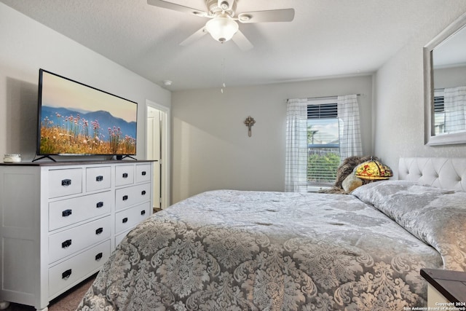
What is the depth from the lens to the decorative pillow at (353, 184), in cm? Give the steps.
Opposite edges: (343, 191), (361, 180)
Physical span across the line of sight ≈ 28.8 cm
Apparent span = √((361 − 343)² + (191 − 180)²) = 21 px
Focal length ≈ 220 px
Distance from the camera = focal length × physical span ÷ apparent span = 220 × 28.8 ÷ 21 = 301.7 cm
